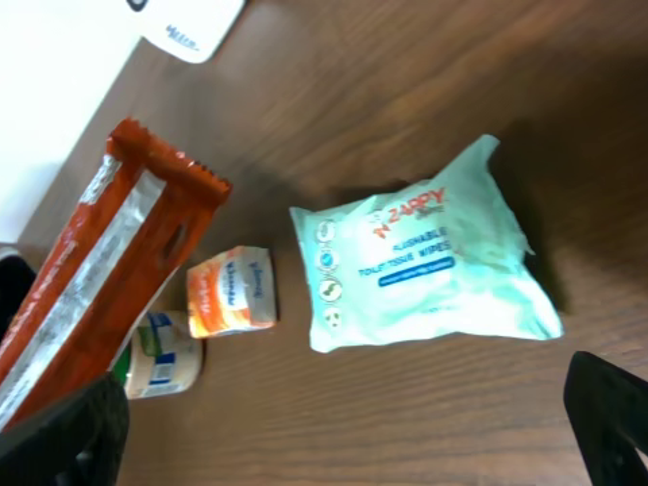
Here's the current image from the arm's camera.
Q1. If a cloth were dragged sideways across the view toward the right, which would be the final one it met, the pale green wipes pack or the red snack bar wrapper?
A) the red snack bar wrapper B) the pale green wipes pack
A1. B) the pale green wipes pack

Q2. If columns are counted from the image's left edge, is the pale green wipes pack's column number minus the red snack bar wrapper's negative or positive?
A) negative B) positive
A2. B) positive

